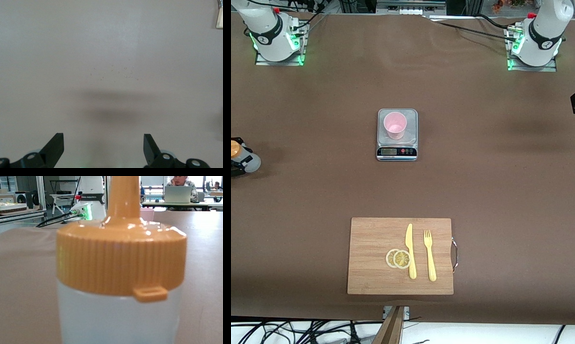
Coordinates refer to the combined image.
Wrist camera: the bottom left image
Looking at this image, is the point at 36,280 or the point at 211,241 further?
the point at 211,241

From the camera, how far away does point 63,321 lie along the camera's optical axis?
3.42 inches

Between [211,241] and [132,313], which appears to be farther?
[211,241]

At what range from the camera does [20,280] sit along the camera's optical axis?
475 mm

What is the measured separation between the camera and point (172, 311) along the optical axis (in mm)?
78

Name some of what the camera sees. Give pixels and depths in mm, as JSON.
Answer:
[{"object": "bottle", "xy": [122, 285], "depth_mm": 68}]

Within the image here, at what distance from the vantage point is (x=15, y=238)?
2.840ft

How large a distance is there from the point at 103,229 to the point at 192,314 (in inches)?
11.21

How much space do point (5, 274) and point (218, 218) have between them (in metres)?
1.199

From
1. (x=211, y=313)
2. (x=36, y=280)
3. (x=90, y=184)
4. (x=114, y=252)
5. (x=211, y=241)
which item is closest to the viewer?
(x=114, y=252)

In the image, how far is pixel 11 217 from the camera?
5.842 ft

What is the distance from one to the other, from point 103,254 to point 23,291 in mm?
389

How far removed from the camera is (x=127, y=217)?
3.28 inches

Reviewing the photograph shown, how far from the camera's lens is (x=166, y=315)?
7.5cm

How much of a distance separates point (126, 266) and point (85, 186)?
1.162 meters

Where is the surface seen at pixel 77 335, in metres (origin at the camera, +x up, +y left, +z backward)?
(-0.026, 0.011, -0.080)

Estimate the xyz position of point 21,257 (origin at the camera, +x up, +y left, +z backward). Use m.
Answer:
(0.007, 0.236, -0.627)

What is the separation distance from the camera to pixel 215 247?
0.659 m
